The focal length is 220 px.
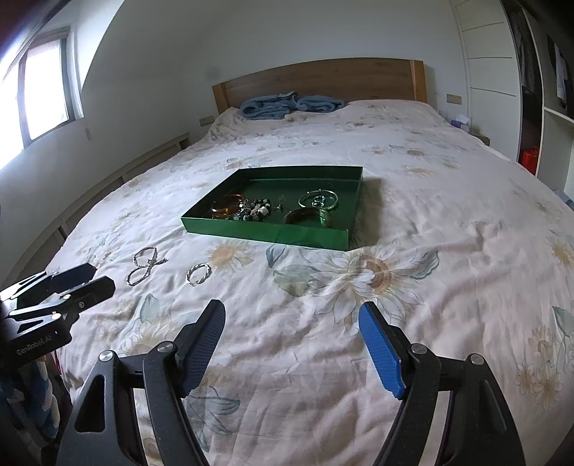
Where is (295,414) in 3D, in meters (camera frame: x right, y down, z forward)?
(0.002, 0.137, 0.140)

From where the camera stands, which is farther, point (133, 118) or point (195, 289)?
point (133, 118)

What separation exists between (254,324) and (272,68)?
199.6 centimetres

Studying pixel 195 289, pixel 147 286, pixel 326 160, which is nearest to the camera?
pixel 195 289

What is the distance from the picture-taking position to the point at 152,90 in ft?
4.357

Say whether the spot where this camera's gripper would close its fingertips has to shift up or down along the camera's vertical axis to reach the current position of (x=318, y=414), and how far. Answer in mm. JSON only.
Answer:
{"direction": "down", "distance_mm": 99}

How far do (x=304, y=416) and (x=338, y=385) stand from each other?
3.9 centimetres

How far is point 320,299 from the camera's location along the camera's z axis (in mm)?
224

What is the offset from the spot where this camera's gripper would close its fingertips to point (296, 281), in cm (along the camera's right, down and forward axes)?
(0.4, 0.5, 12.1)

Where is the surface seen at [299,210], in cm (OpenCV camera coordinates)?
(1.1, -5.6, 35.8)

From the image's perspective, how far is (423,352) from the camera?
69 millimetres

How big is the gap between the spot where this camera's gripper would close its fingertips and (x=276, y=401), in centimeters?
9.7

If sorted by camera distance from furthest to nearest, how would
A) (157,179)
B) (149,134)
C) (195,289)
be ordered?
(149,134) > (157,179) > (195,289)

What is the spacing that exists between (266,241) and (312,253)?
7.6 centimetres

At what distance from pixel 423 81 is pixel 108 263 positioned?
2208 millimetres

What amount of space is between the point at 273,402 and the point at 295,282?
5.28 inches

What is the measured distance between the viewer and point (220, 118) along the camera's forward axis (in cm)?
148.0

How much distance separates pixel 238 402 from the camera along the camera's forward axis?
0.495 ft

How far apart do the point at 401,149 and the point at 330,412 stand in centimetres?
67.8

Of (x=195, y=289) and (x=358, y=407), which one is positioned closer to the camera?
(x=358, y=407)

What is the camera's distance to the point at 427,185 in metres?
0.372

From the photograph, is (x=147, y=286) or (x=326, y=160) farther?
(x=326, y=160)

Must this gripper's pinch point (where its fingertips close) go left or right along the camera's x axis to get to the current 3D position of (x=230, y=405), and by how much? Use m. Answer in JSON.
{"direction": "left", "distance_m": 0.054}

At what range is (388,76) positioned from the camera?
127.2 centimetres

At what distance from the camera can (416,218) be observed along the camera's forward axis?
0.298 m

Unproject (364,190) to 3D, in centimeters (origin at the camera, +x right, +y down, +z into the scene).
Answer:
(13.6, -10.1, 39.2)

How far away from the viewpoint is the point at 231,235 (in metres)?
0.343
